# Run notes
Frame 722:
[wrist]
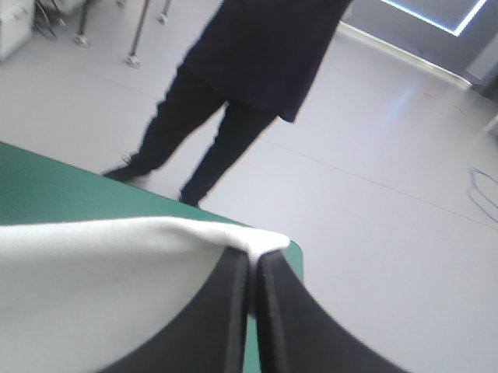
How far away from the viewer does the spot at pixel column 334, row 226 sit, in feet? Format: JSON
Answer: {"estimate_ft": 7.1}
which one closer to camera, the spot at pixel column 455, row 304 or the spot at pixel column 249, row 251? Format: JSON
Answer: {"estimate": "spot at pixel column 249, row 251"}
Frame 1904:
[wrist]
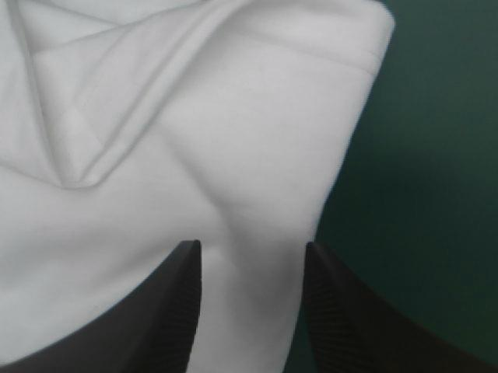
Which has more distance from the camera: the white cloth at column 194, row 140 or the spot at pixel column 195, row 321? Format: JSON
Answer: {"estimate": "white cloth at column 194, row 140"}
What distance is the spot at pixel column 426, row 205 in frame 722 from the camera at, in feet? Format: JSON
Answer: {"estimate_ft": 9.0}
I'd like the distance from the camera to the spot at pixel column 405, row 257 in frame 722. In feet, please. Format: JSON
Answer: {"estimate_ft": 7.3}
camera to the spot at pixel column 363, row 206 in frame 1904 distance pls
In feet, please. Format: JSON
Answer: {"estimate_ft": 0.5}
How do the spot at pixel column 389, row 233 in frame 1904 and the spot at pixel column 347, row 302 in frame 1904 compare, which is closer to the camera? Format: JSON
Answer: {"estimate": "spot at pixel column 347, row 302 in frame 1904"}
